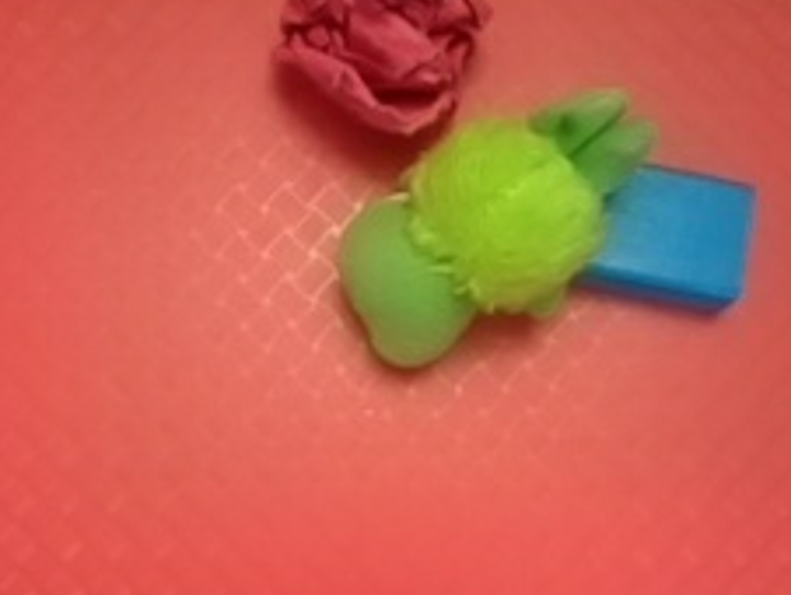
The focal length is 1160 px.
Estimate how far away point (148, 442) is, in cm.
29.0
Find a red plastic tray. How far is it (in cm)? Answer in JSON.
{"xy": [19, 561], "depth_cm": 28.8}
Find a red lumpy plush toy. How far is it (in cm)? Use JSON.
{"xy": [379, 29], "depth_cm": 26.0}
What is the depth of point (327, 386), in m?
0.29
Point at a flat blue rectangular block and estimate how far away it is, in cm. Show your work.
Position in the image: (673, 239)
Opposite edges: (660, 303), (686, 173)
Span in the image = √((686 - 660)² + (303 - 173)²) = 133 px
True span ≈ 3.2 cm
Depth = focal length · true span / span in the image = 1160 · 3.2 / 133 = 27.9 cm
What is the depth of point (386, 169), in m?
0.29
